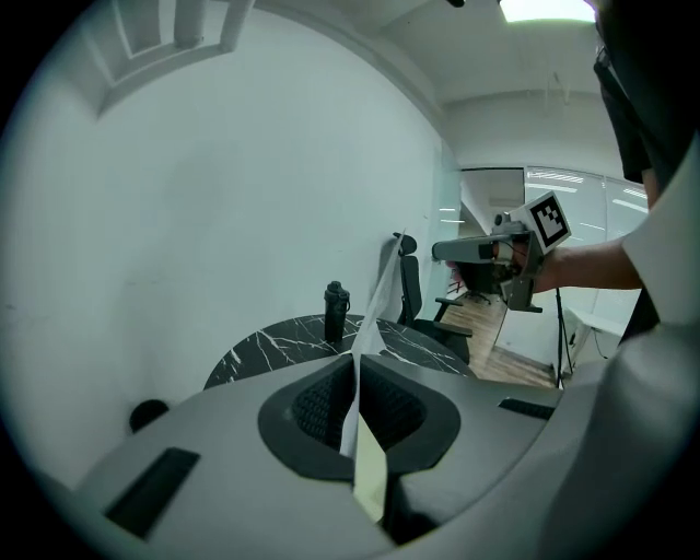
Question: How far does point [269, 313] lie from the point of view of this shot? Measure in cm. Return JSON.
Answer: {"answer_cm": 80.6}

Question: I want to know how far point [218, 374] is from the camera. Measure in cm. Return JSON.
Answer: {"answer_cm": 34.1}

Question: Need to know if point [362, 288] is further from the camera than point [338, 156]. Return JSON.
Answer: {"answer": true}

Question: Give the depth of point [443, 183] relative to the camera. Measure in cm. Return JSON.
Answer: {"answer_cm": 172.0}

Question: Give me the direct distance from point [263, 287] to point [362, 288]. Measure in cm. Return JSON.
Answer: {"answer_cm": 68.8}

